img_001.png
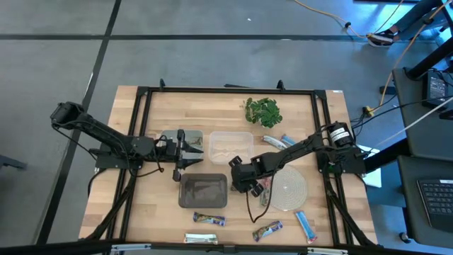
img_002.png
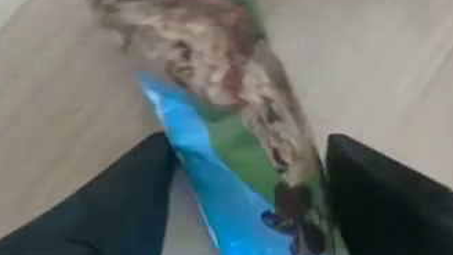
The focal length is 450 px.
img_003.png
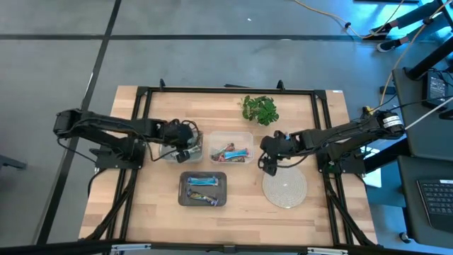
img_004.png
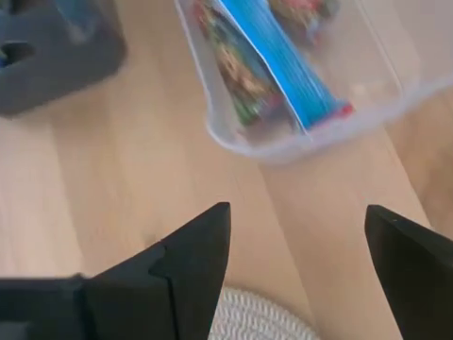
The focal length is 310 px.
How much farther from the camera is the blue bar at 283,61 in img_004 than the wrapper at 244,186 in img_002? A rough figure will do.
11 centimeters
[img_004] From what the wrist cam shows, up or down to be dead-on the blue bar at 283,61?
up
